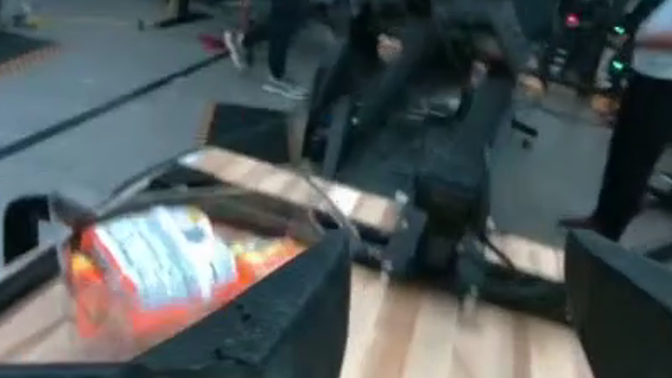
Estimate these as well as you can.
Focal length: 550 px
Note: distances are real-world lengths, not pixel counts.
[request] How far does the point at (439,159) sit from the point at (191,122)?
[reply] 3.267 m.
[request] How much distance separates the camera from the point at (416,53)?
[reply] 0.373 m.
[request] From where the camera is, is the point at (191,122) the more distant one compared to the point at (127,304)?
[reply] Yes.
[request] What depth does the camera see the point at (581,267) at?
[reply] 0.092 m.
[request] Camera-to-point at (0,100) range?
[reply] 3.458 m.
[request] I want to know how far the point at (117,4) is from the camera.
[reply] 5.513 m.
